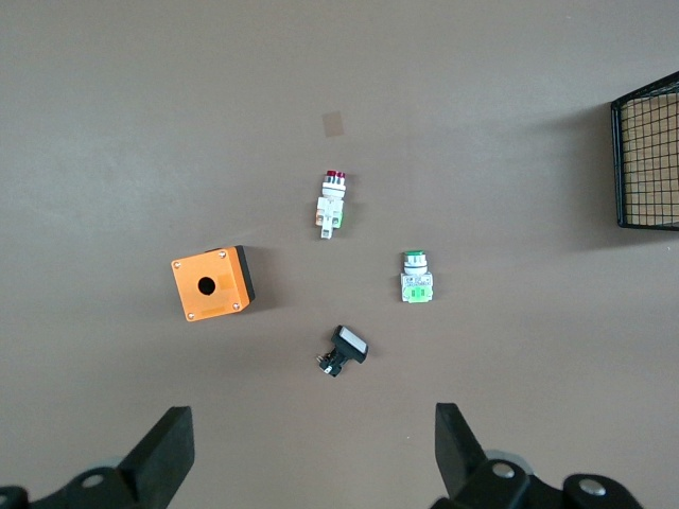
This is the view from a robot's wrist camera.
1. The green-capped switch at (416, 278): how far in front of the fingers, along the direction the hand points (centimeters)?
Around 35.0 cm
2. What's the left-right separation from the fingertips to the small black switch at (345, 351) (centimeters)?
Right by 1.3 cm
3. How much do the fingers need to go left or right to get in line with the green-capped switch at (416, 278) (centimeters)?
Right by 10.1 cm
4. How far to go forward till I'm level with the small black switch at (345, 351) (centimeters)?
Around 35.1 cm
